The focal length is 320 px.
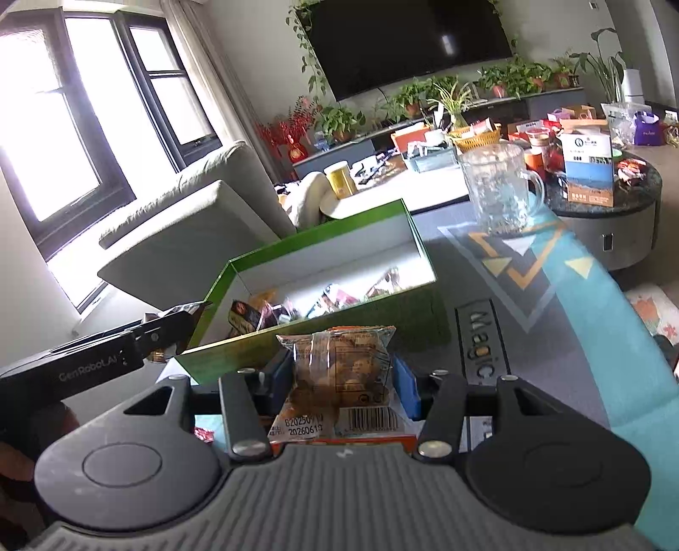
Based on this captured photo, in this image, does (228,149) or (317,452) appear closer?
(317,452)

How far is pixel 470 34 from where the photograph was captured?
1.826 meters

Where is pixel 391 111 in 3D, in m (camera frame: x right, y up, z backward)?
(0.392, 1.384, -2.290)

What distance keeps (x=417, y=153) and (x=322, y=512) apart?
109.2 centimetres

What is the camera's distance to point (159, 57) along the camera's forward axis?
168.6 centimetres

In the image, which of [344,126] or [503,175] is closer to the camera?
[503,175]

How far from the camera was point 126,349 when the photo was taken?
129 millimetres

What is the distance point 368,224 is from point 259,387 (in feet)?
1.161

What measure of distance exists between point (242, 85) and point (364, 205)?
2.207 metres

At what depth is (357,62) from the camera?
210.6 centimetres

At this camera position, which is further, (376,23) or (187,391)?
(376,23)

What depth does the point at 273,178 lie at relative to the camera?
8.286ft

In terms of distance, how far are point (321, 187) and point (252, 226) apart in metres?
0.538

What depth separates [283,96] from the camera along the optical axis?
7.619 feet

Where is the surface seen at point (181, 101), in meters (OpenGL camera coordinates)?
(-1.270, 1.422, -1.953)

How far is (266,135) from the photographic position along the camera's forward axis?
2.429 metres

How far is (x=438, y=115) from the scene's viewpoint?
3.946 ft
